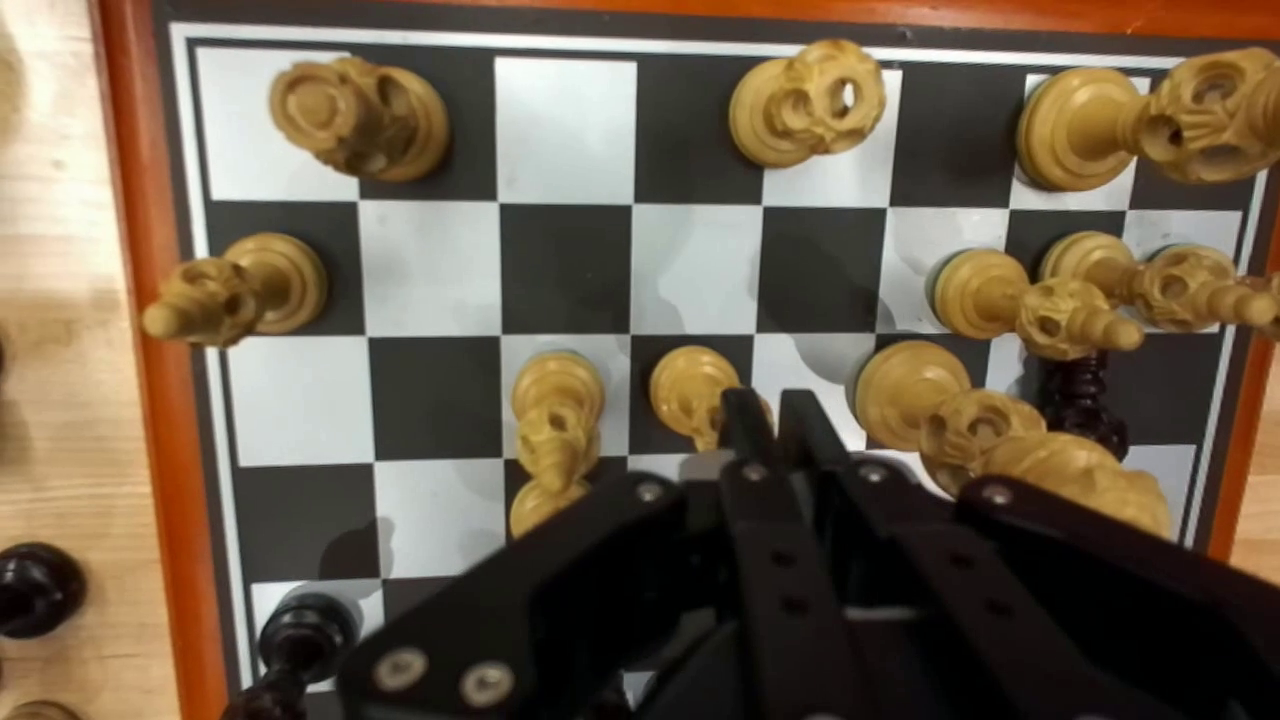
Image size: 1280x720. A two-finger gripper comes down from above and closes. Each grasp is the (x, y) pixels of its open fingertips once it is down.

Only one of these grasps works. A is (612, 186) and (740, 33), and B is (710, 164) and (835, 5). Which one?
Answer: B

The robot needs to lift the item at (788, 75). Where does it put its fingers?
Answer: [[773, 17], [822, 195]]

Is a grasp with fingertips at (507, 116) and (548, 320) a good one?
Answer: No

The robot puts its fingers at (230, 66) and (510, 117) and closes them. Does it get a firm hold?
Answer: Yes

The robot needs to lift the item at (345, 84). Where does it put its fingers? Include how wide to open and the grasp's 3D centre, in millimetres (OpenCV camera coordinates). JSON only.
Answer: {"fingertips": [[264, 40], [463, 190]], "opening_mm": 51, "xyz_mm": [-61, -54, 163]}

